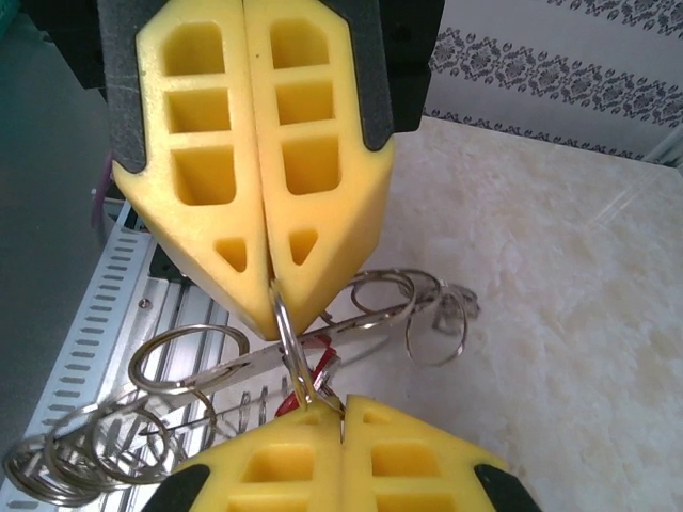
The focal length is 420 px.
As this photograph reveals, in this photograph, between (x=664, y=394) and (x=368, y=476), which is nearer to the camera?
(x=368, y=476)

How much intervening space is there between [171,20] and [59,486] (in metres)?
0.35

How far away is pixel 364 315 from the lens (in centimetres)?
41.7

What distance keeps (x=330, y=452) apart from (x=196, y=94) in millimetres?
66

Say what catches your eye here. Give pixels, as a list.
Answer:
- keyring [286, 331]

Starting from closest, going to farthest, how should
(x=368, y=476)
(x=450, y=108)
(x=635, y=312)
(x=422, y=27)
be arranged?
(x=368, y=476), (x=422, y=27), (x=635, y=312), (x=450, y=108)

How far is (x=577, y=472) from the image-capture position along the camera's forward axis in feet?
1.27

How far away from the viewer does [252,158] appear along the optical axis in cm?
7.3

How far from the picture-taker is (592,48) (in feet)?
2.04

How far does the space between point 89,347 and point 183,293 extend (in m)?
0.09

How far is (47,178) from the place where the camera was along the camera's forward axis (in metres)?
0.43

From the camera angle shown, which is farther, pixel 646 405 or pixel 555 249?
pixel 555 249

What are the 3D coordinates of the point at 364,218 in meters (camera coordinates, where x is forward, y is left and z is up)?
(0.076, -0.004, 0.008)

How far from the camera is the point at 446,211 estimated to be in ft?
1.77

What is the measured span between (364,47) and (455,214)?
48.3cm

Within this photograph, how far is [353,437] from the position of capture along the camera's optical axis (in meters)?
0.07

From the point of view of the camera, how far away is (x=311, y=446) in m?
0.07

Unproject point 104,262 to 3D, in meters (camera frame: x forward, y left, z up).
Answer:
(0.398, 0.227, -0.002)
